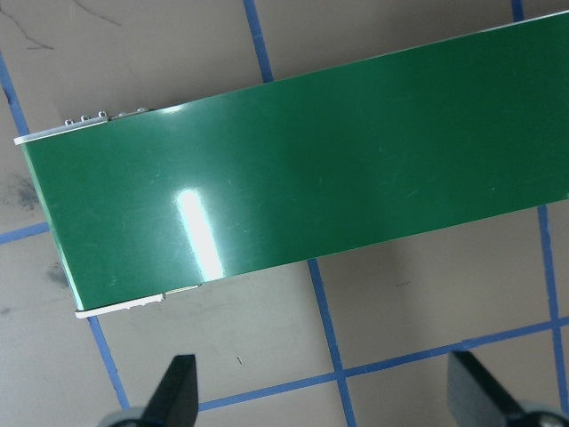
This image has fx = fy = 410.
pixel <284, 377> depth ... 45 centimetres
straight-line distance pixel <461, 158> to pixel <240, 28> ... 23 centimetres
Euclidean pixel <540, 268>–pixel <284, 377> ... 30 centimetres
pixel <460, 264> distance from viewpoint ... 43 centimetres
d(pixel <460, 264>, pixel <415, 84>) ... 20 centimetres
